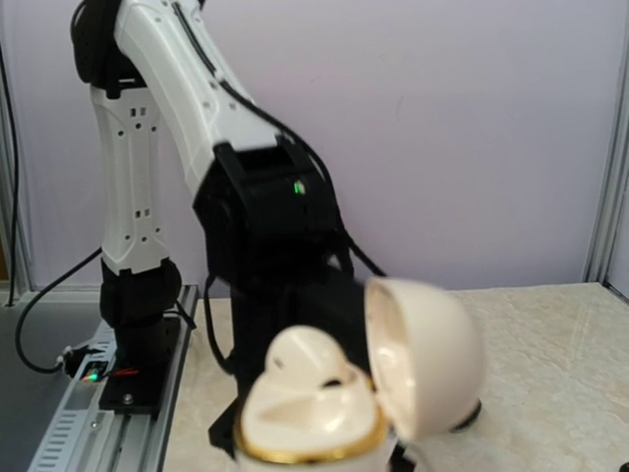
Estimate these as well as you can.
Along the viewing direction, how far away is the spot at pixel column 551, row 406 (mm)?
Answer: 532 mm
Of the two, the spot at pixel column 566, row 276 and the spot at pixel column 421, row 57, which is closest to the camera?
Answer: the spot at pixel column 421, row 57
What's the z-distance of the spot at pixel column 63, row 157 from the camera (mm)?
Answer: 725 mm
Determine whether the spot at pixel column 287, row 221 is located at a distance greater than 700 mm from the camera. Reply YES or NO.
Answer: NO
